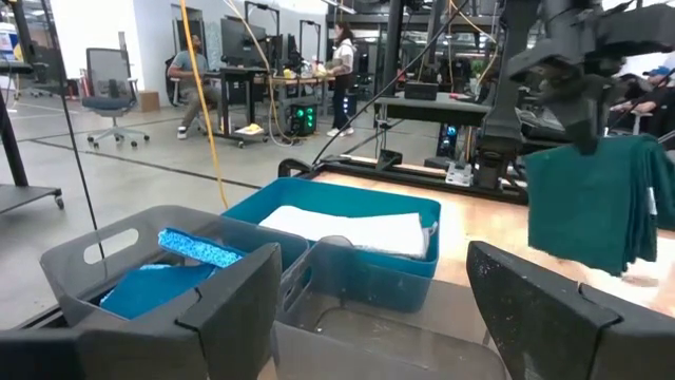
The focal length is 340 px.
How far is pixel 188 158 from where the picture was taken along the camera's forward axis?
12.101ft

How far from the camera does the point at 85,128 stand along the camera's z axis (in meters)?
4.473

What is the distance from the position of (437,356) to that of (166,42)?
6.562 meters

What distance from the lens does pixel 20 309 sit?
1.487m

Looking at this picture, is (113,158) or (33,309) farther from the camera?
(113,158)

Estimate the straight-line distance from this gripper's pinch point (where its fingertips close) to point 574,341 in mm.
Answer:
58

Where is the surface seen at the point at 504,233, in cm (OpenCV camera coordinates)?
(26.9, 6.6, 55.6)

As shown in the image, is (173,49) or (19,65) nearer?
(19,65)

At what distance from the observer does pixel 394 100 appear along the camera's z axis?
116.4 cm

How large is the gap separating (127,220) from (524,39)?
69.3 centimetres

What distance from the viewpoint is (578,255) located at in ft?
1.262

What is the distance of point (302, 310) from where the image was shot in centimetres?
32.0

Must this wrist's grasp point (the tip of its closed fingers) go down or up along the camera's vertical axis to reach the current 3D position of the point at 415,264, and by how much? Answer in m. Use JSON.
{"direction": "down", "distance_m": 0.051}

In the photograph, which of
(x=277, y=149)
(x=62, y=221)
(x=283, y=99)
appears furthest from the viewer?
(x=283, y=99)

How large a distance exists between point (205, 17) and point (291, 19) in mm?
1224

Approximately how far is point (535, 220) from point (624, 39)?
204 millimetres

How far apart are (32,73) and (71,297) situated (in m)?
2.621

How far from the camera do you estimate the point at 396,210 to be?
1.666 feet

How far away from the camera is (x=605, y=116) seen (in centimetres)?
36.1

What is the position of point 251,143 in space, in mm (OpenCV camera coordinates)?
(-1174, -667, 4516)

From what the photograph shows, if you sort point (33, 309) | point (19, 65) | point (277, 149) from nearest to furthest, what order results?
1. point (33, 309)
2. point (19, 65)
3. point (277, 149)

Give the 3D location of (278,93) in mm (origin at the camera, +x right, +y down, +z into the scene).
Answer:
(-869, -1416, 4830)

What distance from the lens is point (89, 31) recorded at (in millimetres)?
4504

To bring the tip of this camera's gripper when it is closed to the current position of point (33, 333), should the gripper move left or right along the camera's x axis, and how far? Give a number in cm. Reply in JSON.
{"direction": "left", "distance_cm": 4.2}

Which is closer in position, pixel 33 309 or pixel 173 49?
pixel 33 309

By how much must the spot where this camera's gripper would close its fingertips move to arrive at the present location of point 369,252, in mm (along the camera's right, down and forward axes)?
(19, 40, 230)

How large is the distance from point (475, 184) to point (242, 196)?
2.347m
